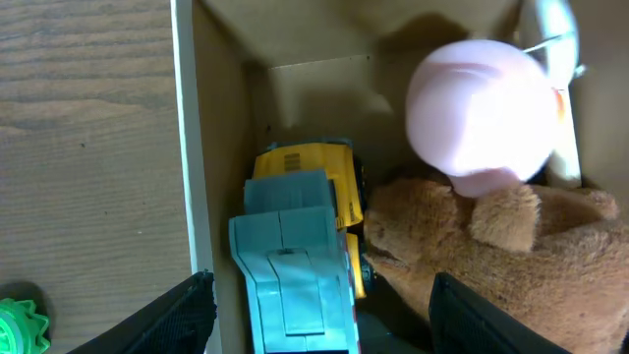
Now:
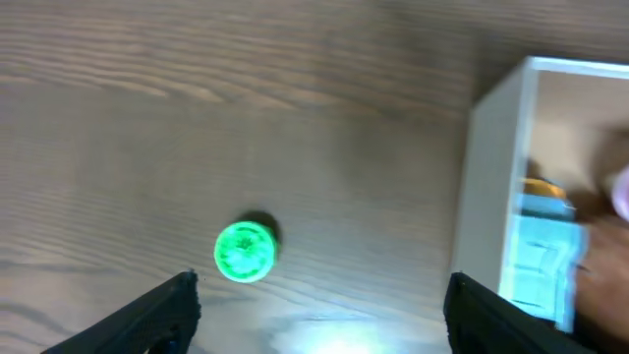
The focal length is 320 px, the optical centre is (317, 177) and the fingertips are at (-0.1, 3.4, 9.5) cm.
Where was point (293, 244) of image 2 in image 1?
[67, 311]
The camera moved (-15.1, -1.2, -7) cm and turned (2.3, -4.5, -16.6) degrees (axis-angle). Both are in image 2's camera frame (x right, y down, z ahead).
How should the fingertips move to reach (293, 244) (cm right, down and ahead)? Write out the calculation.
Match in image 1: (67, 311)
Lens distortion: small
With the camera's turn undone = (67, 311) rotated by (-2.3, 4.5, 16.6) degrees = (75, 247)
Disparity in x = 75 - 293 = -218 px
Pixels from centre = 75 - 317 = -242 px
Depth = (focal length * move right - pixels from centre * move ahead) / disparity = (320 * (-15.1) - (-242) * (-7)) / (-218) = (-4832 - 1694) / (-218) = -6526 / (-218) = 29.9 cm
Right of the camera = (x - centre x) * depth / focal length = (293 - 317) * 29.9 / 320 = -2.2 cm
Down from the camera = (y - centre y) * depth / focal length = (244 - 177) * 29.9 / 320 = 6.3 cm
Offset = (right, down, depth) - fingertips = (-2.2, 6.3, 29.9) - (-0.1, 3.4, 9.5) = (-2.1, 2.9, 20.4) cm
Would the fingertips close on that exact spot? no
